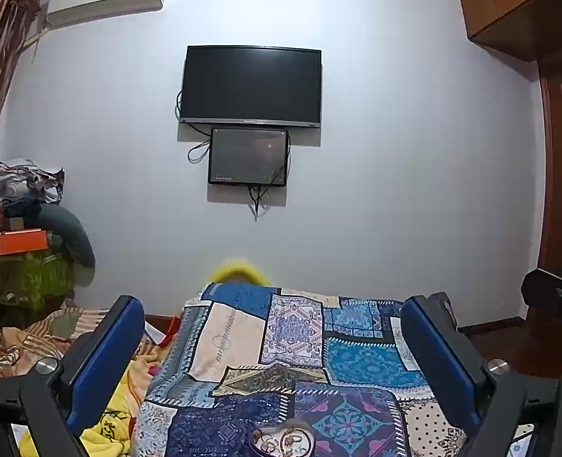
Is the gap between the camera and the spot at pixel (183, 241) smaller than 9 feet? Yep
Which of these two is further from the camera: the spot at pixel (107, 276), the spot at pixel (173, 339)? spot at pixel (107, 276)
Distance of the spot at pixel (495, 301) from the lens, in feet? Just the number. 6.2
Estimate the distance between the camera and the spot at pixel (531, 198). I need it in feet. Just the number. 5.9
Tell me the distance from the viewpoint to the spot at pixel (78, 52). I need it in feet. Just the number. 4.8
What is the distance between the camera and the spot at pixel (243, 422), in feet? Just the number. 1.5
